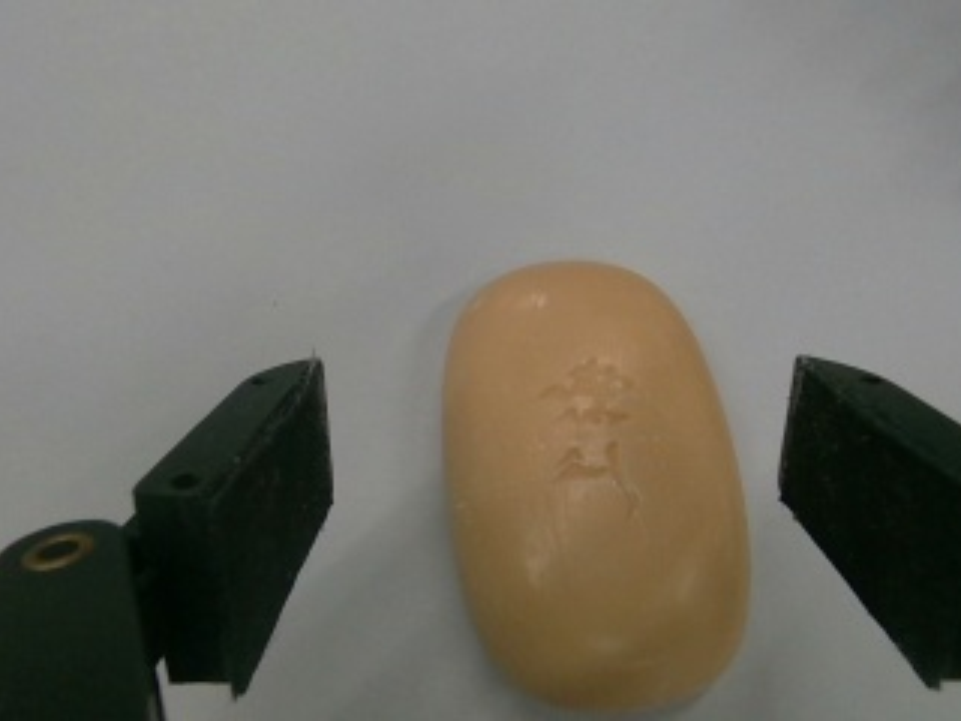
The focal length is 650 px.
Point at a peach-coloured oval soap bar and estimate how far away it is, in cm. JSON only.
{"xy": [593, 482], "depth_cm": 12.0}
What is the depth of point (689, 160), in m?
0.19
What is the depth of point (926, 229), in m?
0.18
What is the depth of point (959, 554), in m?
0.07
